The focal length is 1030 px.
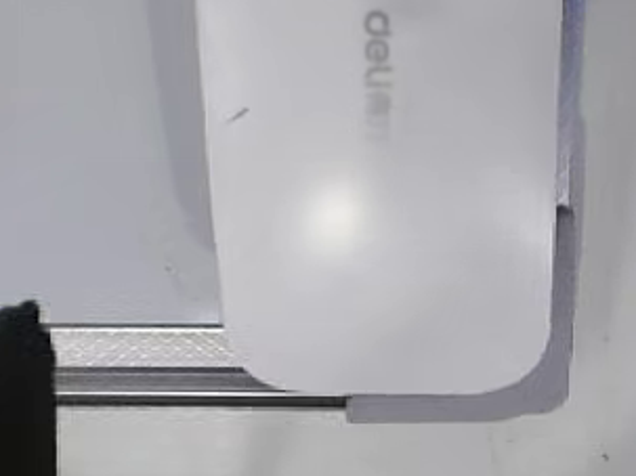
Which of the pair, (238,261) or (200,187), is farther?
(200,187)

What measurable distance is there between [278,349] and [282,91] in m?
0.05

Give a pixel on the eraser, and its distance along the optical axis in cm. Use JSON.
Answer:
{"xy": [385, 42], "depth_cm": 17.5}

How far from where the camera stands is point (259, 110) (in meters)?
0.18

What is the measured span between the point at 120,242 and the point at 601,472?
0.418ft

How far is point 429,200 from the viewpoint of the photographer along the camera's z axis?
18.4cm

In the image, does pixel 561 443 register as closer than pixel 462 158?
No

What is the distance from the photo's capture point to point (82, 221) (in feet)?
0.75

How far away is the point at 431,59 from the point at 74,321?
10.9 centimetres

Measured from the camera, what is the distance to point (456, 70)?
17.5 cm

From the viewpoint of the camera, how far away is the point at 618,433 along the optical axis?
0.25m

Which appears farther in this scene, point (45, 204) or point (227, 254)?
point (45, 204)

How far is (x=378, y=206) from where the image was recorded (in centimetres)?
18.5

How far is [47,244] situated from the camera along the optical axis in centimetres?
23.2

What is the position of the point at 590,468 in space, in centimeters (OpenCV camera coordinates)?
(6.6, 5.6, 25.3)

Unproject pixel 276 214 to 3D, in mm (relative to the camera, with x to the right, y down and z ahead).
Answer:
(-8, -4, 187)

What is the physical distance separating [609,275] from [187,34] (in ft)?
0.35

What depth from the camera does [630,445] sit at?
0.25 m
